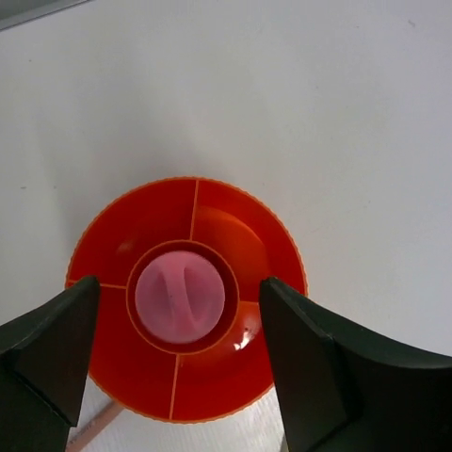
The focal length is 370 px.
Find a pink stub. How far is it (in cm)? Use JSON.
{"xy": [180, 291], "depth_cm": 17.1}
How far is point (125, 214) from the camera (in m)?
0.248
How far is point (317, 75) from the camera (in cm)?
34.5
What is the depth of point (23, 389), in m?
0.078
